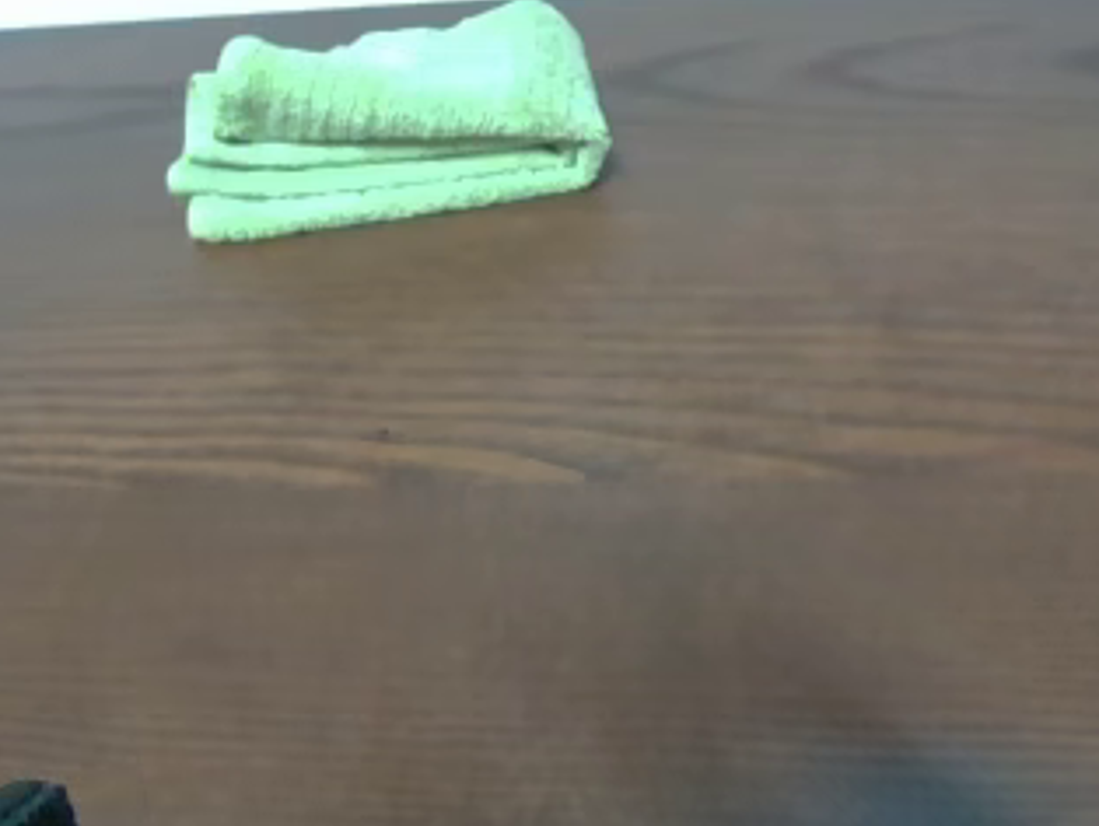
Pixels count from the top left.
> Can u tell how long the duller green cloth is
(Unit: mm)
160 millimeters.
> Report the depth value at the duller green cloth. (Unit: mm)
430 millimeters.
